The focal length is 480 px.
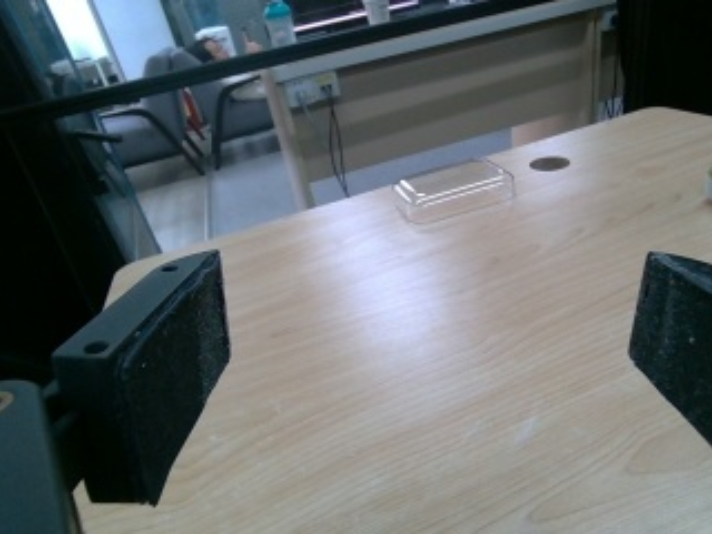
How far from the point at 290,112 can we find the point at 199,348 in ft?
4.746

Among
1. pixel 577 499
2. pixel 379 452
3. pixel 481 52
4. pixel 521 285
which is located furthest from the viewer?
pixel 481 52

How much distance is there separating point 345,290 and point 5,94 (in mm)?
1154

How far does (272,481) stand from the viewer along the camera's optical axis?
0.293 m

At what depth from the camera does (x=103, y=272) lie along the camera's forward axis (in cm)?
137.7

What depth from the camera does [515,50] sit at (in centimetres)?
144.6

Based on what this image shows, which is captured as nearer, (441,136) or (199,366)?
(199,366)

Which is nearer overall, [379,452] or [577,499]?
[577,499]

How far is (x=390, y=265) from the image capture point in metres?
0.485

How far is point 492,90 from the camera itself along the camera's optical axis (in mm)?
1492

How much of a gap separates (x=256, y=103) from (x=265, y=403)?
2.714m

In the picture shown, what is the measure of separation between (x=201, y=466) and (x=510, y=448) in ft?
0.641

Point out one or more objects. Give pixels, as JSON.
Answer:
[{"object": "clear lid", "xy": [452, 188]}]

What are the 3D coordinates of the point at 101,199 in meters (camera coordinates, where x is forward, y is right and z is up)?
(1.454, -0.751, 0.201)

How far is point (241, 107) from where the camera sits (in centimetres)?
282.2

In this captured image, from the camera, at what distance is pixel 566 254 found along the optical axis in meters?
0.433

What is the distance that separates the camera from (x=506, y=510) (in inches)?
9.62

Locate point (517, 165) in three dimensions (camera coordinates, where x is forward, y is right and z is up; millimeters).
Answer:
(645, 220, 138)
